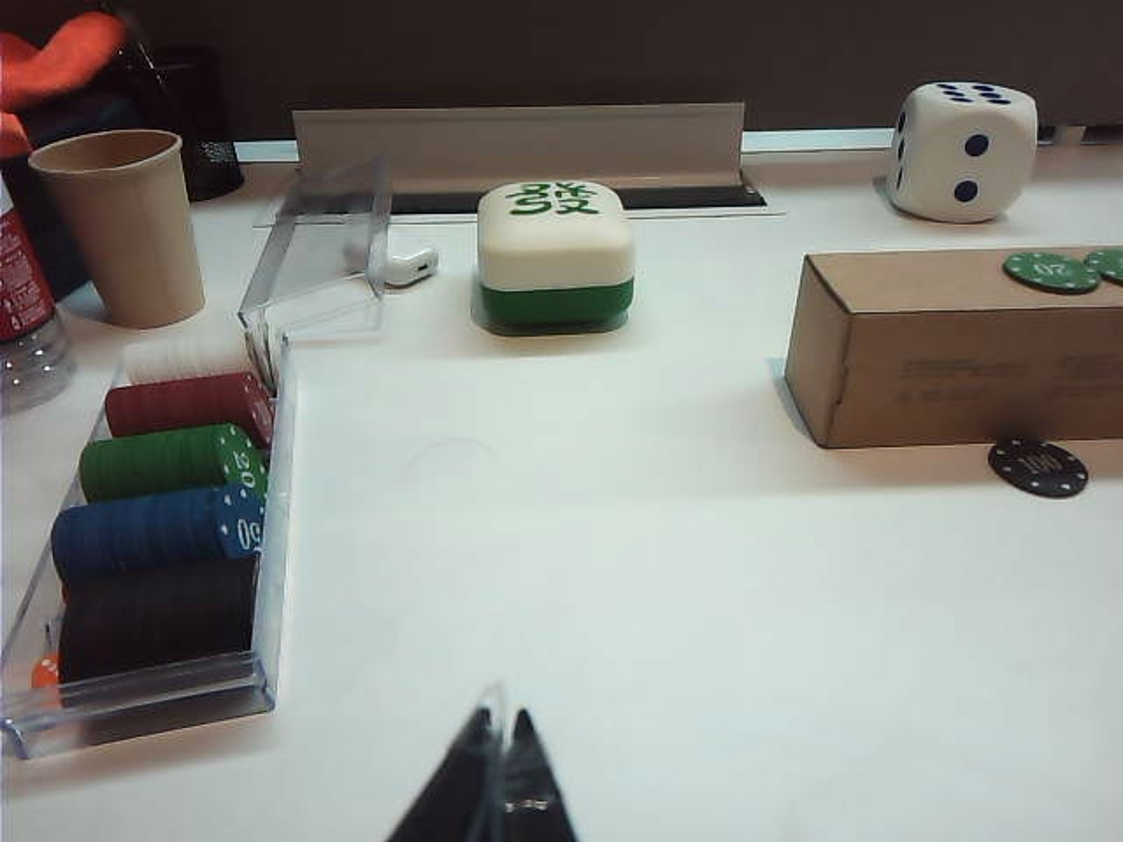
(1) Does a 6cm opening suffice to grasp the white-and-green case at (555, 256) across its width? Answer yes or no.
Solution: no
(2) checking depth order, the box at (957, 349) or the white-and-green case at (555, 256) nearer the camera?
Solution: box
